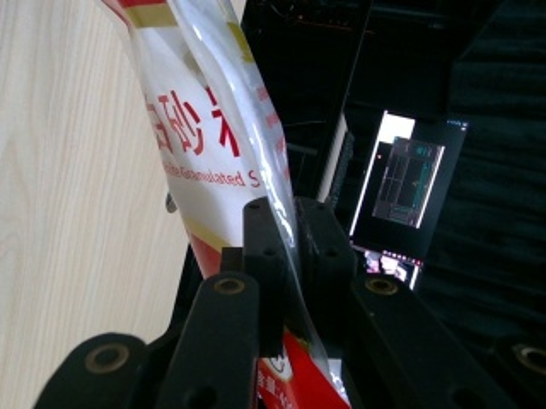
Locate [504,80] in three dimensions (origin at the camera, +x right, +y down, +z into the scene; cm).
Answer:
(106.3, -57.1, 176.1)

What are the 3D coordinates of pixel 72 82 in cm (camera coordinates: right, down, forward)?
(-16.8, -10.2, 30.0)

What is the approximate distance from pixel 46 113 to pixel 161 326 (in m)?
0.42

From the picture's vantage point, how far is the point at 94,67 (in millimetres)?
318

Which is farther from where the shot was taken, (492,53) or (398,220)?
(492,53)

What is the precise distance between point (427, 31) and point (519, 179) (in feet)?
2.67

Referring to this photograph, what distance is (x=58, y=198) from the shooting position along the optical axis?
0.32 metres

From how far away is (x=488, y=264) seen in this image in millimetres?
1856

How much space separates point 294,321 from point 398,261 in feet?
5.38

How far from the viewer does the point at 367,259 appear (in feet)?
5.41

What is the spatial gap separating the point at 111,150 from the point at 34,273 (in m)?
0.14

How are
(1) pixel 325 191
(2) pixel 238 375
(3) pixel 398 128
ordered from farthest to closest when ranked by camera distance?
1. (3) pixel 398 128
2. (1) pixel 325 191
3. (2) pixel 238 375

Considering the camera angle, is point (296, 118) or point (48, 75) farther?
point (296, 118)

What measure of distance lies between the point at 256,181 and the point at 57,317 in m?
0.35

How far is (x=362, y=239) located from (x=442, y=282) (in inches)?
22.55

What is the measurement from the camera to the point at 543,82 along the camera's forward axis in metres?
1.73

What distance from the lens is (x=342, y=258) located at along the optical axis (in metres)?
0.08

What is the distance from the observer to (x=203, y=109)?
115 mm

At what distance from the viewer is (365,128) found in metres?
1.62

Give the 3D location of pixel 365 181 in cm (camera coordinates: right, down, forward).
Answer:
(39.8, -10.0, 162.7)

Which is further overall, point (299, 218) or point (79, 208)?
point (79, 208)

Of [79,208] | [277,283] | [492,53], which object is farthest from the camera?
[492,53]

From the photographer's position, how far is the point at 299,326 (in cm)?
8.5
